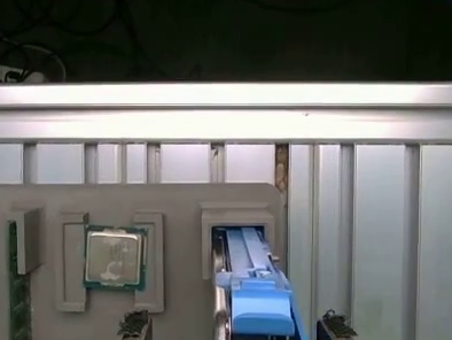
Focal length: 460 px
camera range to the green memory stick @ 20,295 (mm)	268
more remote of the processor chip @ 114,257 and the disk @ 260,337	processor chip
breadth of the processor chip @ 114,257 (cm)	3.6
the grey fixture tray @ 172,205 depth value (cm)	27.7
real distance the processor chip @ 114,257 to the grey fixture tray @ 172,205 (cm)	4.6
